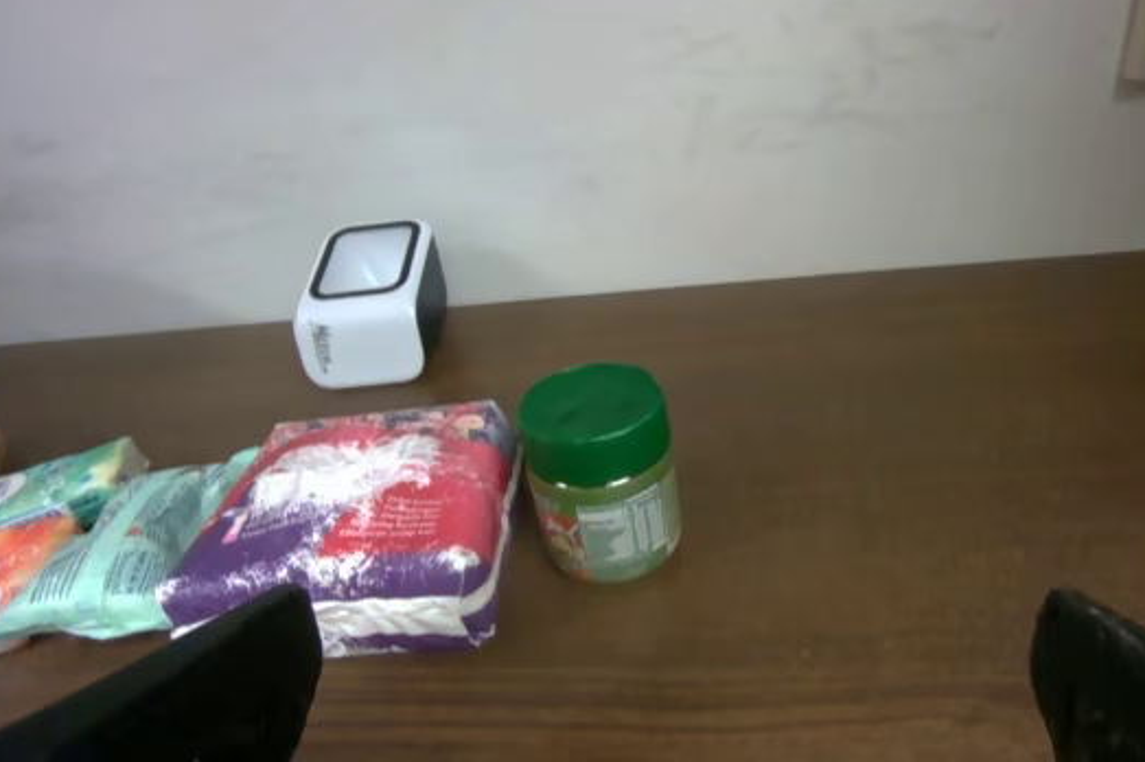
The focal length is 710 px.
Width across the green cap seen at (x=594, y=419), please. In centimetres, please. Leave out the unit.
6.1

